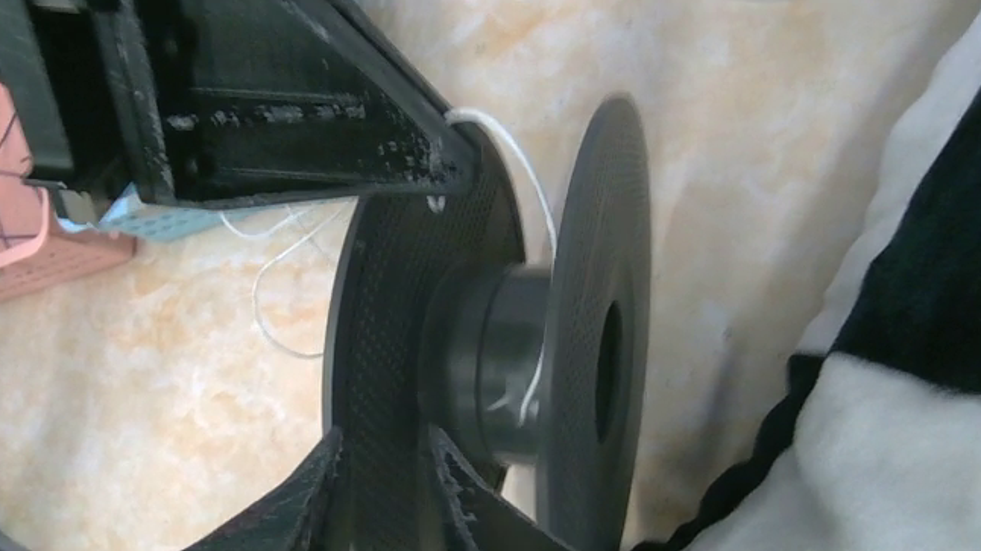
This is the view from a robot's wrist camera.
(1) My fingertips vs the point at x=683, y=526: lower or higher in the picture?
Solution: higher
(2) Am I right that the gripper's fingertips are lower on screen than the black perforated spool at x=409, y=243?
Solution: yes
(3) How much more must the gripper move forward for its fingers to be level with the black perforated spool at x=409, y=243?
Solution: 9.2 centimetres
